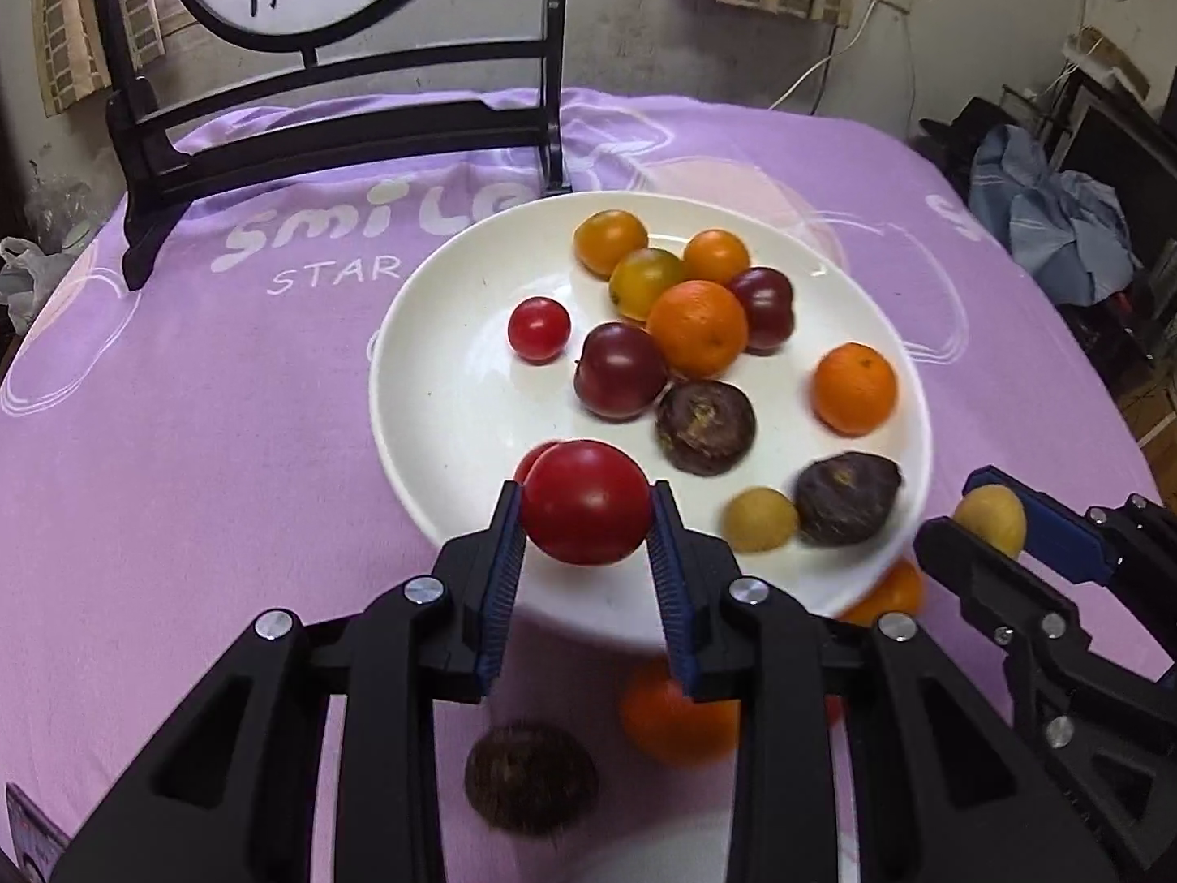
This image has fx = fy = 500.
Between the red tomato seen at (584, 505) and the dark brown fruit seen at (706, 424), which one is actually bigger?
dark brown fruit

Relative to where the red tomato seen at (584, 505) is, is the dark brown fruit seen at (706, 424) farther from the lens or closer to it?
farther

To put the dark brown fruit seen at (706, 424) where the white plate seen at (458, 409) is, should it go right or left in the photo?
left

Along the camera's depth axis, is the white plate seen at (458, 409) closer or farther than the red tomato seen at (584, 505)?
farther

